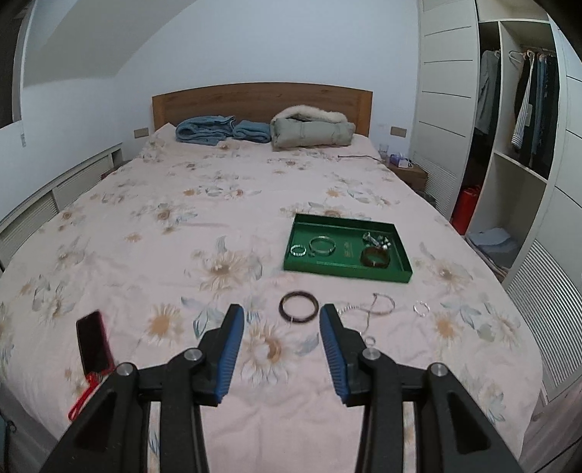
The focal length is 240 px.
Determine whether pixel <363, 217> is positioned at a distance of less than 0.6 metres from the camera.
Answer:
no
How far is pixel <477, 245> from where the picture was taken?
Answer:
From where the picture was taken, pixel <477, 245> is about 1.21 metres away.
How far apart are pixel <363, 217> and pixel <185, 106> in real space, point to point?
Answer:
A straight line from pixel <363, 217> to pixel <185, 106> would be 1.76 metres long.
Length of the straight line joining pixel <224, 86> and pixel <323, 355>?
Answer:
As the crow flies, pixel <224, 86> to pixel <323, 355> is 1.96 metres.
